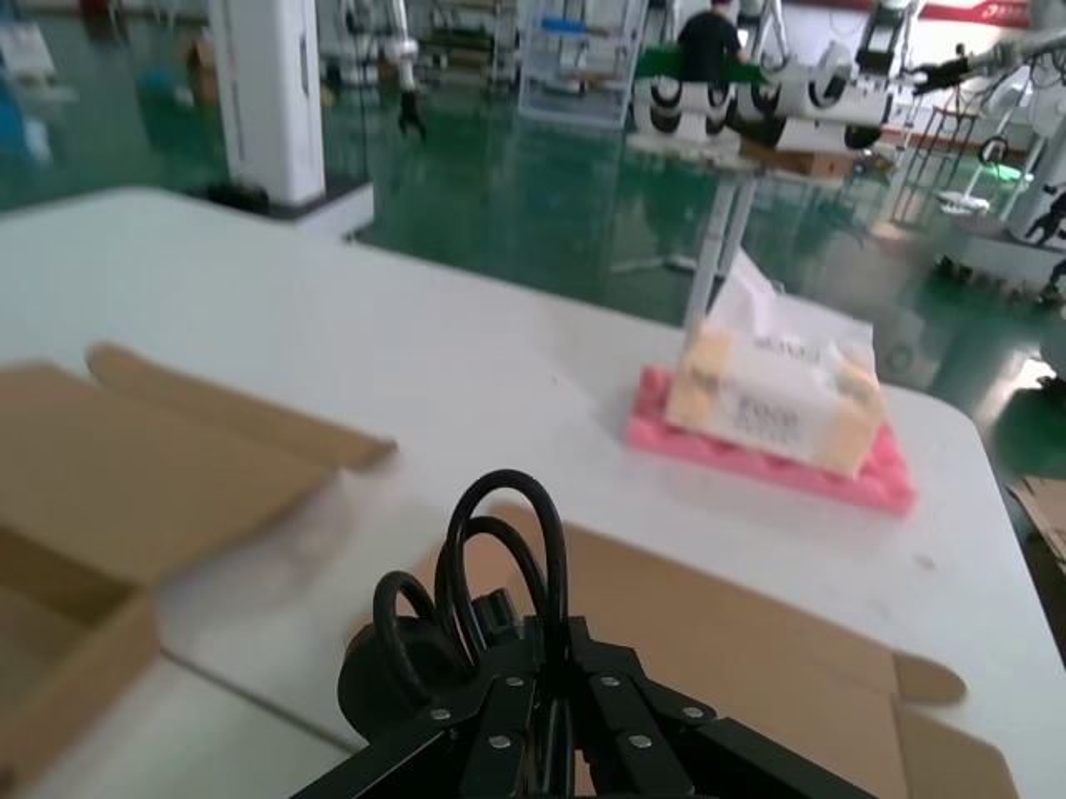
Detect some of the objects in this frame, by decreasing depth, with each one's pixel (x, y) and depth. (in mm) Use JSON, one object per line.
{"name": "open brown cardboard box", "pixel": [199, 57], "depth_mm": 4178}
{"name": "open brown cardboard box", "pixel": [816, 165], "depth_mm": 1520}
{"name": "pink foam tray", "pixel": [883, 481], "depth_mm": 501}
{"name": "open brown cardboard box", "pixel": [112, 488], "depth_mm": 409}
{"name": "open brown cardboard box", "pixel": [845, 701], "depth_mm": 348}

